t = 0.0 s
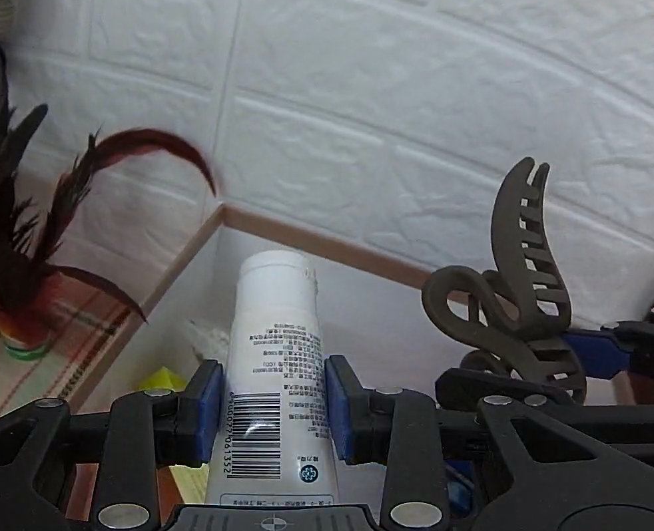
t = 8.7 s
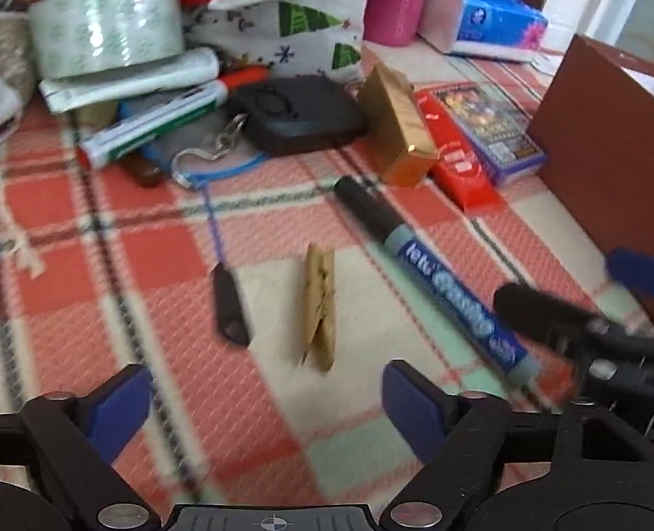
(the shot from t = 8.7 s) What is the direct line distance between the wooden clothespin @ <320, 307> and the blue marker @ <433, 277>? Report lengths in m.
0.06
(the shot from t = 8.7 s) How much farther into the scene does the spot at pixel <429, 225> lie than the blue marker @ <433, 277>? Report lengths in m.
0.04
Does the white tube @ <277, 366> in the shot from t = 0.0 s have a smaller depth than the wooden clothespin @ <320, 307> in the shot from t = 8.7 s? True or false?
true
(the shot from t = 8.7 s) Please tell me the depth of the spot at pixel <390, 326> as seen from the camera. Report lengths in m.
0.22
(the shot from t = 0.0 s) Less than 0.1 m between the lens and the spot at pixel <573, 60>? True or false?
false
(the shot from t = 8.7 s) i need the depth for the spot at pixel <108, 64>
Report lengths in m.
0.22
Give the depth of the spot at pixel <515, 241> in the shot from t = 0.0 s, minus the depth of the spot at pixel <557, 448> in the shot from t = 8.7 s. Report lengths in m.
0.09
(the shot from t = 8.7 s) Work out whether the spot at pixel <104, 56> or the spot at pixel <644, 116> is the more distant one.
spot at pixel <644, 116>
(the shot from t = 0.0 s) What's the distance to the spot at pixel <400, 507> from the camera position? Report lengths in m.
0.06
